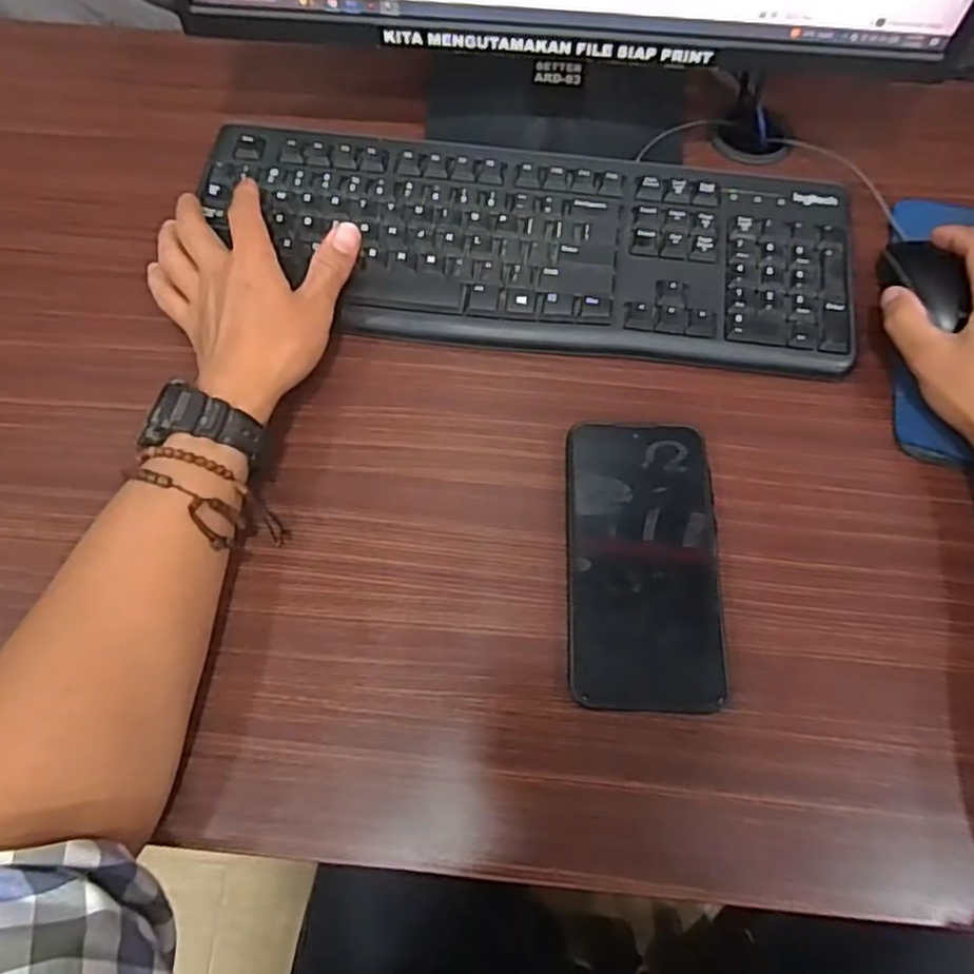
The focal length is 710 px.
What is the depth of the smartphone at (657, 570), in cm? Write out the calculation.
Edge pixels: (647, 425), (646, 711)
Real span across the line of sight ≈ 15.6 cm
Apparent span = √((647 - 646)² + (711 - 425)²) = 286 px
Distance from the camera = focal length × real span / apparent span = 710 × 15.6 / 286 = 38.7 cm
